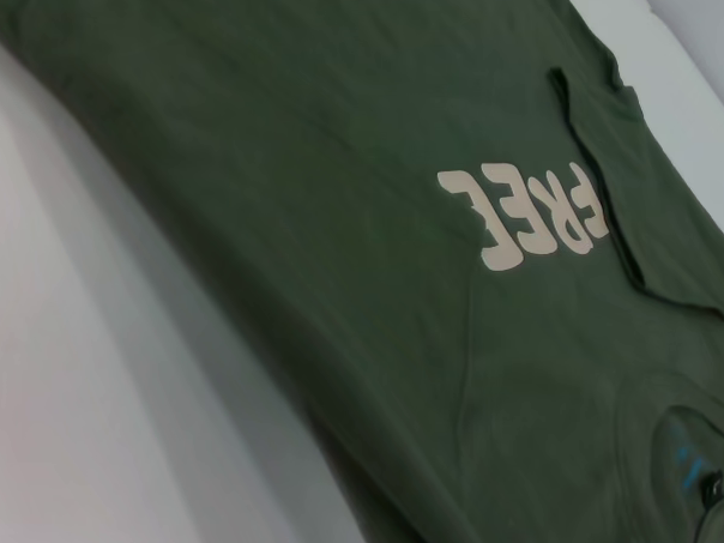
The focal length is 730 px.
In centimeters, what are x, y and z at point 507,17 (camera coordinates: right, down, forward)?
(9.8, -17.1, 49.8)

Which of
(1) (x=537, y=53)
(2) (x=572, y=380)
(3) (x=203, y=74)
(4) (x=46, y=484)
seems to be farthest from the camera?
(1) (x=537, y=53)

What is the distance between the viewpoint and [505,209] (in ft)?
1.163

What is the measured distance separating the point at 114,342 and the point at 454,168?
0.662 feet

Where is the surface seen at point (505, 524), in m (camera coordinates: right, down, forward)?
(0.046, 0.082, 0.238)

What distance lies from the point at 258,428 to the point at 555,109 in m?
0.337

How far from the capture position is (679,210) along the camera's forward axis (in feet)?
1.647

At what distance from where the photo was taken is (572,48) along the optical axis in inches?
21.67

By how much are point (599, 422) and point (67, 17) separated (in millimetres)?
249

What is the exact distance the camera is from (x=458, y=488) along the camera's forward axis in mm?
231

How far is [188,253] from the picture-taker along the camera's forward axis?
20.7 cm

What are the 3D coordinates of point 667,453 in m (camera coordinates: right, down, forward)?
(0.136, 0.081, 0.330)

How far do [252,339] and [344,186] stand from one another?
0.088 m

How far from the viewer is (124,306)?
0.624ft

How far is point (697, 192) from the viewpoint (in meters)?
0.585

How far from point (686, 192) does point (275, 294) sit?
0.400 meters

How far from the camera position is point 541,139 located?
0.424 m

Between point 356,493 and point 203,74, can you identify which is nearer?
point 356,493

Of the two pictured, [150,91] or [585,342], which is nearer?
[150,91]

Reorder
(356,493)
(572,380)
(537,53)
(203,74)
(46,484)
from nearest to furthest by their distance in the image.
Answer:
1. (46,484)
2. (356,493)
3. (203,74)
4. (572,380)
5. (537,53)

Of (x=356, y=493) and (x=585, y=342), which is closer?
(x=356, y=493)

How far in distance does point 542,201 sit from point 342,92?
133 millimetres

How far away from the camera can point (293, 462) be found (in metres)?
0.198
